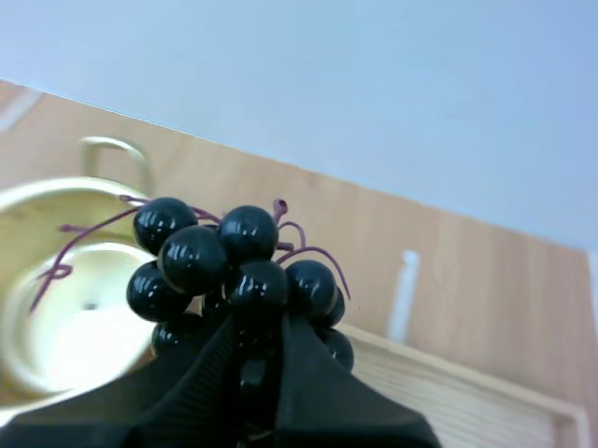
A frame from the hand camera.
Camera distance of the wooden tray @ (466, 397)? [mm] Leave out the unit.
253
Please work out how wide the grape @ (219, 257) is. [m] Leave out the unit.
0.019
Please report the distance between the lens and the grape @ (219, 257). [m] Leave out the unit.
0.111
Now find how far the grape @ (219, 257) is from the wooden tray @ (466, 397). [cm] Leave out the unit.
22.9
